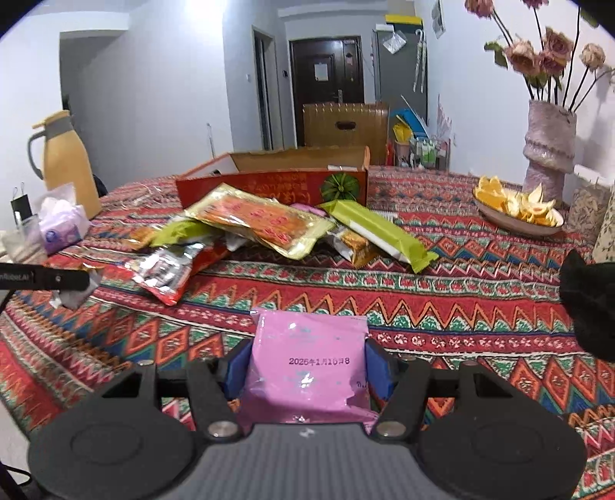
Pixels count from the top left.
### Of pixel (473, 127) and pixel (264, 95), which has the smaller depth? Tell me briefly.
Pixel (473, 127).

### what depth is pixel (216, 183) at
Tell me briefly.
Somewhere near 428 millimeters.

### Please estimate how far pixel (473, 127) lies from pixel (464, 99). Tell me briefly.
Roughly 251 millimeters.

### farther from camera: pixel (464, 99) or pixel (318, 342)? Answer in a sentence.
Pixel (464, 99) is farther.

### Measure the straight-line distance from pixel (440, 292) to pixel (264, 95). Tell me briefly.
Straight line: 3927 millimeters.

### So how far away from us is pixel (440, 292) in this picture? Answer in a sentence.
I'd estimate 252 millimeters.

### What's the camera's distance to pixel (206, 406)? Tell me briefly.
Roughly 65 millimeters.

